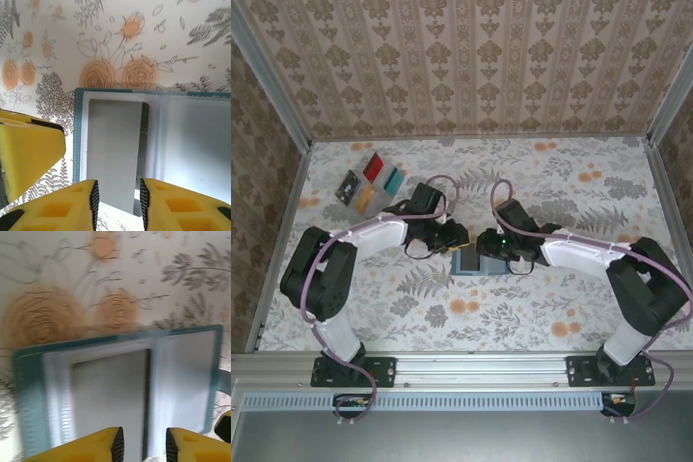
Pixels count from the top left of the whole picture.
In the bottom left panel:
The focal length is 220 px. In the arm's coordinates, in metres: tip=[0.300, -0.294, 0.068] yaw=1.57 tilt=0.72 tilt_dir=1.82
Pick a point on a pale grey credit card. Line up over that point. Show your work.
Pale grey credit card: pixel (111, 401)
Where the gripper would land: (96, 402)
Error right in the image ≈ 0.009 m
Error up in the image ≈ -0.003 m
Image right, in the arm's axes = (cos(yaw), sin(yaw)) = (cos(1.57), sin(1.57)) = (0.001, 1.000)
Image up, in the arm's axes = (-sin(yaw), cos(yaw)) = (-1.000, 0.001)
Move = error right · image right + error up · image up = 0.009 · (0.001, 1.000) + (-0.003) · (-1.000, 0.001) = (0.003, 0.009) m
Target = tip + move = (0.300, -0.294) + (0.003, 0.009) = (0.303, -0.285) m
Length of the move = √(0.003² + 0.009²) = 0.009 m
Lined up already (within 0.02 m)? 0.009 < 0.02, so yes
